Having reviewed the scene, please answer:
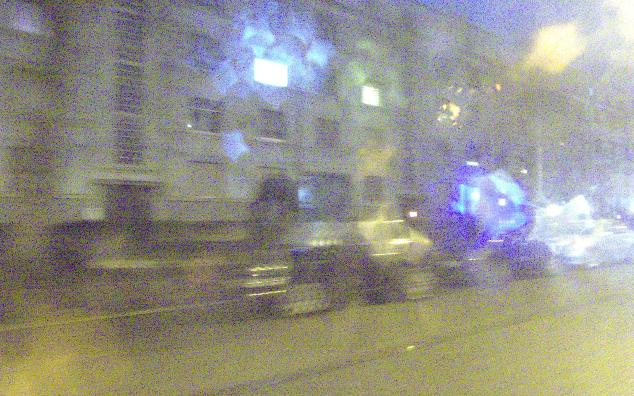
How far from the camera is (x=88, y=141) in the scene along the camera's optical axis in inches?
599

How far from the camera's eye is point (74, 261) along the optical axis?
28.2 ft

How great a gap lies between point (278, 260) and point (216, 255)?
582 centimetres

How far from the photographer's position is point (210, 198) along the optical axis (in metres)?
17.9

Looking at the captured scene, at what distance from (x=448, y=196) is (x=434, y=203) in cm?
184

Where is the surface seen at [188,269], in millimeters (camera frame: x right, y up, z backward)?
(-3301, -1766, -9291)

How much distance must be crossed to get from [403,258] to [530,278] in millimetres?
4098

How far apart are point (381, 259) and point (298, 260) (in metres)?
1.54

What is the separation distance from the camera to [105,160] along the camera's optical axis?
15.7m

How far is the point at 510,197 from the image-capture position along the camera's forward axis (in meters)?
32.0

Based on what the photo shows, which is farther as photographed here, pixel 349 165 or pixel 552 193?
pixel 552 193

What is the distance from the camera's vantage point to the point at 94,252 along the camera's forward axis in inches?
361

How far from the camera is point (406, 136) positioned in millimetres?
26182

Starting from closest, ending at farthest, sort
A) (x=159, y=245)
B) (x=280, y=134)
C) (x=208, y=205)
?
(x=159, y=245), (x=208, y=205), (x=280, y=134)

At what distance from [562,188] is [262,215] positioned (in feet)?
116

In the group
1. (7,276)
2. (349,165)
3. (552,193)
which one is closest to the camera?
(7,276)

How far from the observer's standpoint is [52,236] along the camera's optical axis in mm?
8594

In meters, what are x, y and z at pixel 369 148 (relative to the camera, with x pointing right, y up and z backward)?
(3.36, 3.03, -23.71)

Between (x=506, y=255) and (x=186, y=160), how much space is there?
14.1 m

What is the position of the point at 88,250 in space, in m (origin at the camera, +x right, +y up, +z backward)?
(-5.78, -1.26, -9.10)

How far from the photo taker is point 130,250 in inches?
379

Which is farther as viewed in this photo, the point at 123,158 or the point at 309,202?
the point at 309,202

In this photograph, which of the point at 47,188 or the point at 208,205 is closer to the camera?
the point at 47,188
